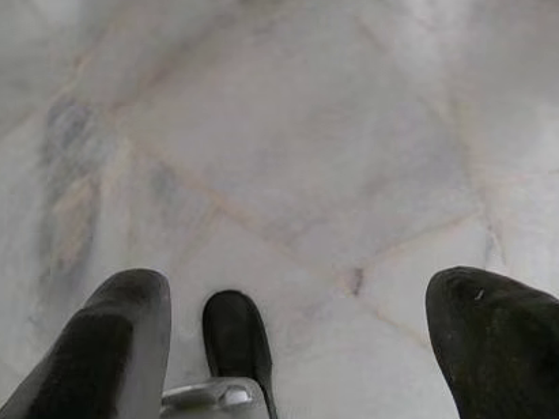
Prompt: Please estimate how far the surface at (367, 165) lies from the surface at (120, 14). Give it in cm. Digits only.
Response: 36.0

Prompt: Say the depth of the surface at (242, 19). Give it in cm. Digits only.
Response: 68.5

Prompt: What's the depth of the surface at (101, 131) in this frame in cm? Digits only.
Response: 67.0

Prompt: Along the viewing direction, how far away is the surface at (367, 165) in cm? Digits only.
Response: 65.8

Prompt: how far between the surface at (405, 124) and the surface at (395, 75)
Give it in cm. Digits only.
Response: 6.0

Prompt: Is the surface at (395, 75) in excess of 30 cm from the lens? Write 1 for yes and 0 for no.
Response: 1

